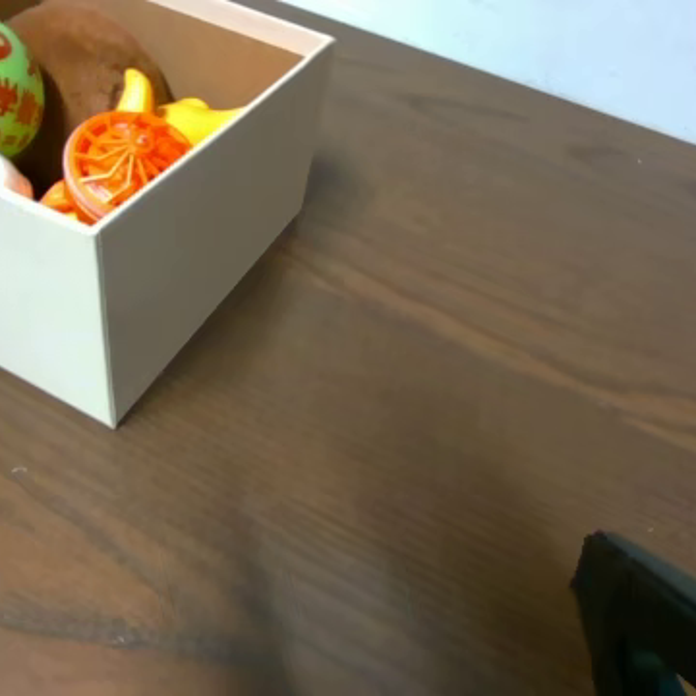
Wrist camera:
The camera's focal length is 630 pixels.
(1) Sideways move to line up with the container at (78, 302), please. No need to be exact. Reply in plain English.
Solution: From here, 66 millimetres to the left.
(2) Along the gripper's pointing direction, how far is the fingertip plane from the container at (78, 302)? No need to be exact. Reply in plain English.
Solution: Approx. 121 millimetres.
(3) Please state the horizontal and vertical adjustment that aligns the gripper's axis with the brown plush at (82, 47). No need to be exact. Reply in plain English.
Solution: Aligning the claw with the brown plush at (82, 47) in the gripper frame takes 94 millimetres to the left and 77 millimetres up.
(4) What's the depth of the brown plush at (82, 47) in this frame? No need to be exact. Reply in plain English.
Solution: I'd estimate 297 millimetres.
